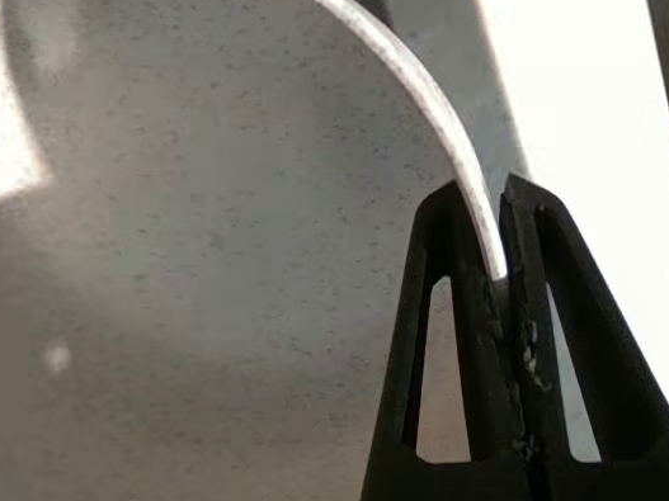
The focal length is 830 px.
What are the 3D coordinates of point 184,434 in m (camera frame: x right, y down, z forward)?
(-0.031, 0.039, 0.180)

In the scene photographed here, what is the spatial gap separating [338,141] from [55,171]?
0.201 feet

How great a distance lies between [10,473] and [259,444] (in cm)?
5.0

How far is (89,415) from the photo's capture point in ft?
0.599

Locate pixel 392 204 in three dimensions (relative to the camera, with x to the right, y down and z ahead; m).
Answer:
(0.011, -0.008, 0.153)

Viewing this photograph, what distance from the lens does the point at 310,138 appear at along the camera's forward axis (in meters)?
0.156

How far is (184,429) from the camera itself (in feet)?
0.591

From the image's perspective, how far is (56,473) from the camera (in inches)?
6.98

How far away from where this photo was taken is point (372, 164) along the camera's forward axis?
15.2 centimetres

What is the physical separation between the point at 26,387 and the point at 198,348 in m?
0.037

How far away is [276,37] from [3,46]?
0.051m

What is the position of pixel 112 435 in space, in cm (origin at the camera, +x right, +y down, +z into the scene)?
(-4.6, 3.9, 18.1)

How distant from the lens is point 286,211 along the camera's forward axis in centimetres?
16.6

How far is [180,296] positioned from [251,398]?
27 mm

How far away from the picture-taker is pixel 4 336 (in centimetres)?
18.2

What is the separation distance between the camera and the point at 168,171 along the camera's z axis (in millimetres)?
171

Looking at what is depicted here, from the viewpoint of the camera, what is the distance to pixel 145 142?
0.553 feet

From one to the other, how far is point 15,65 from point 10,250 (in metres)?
0.040
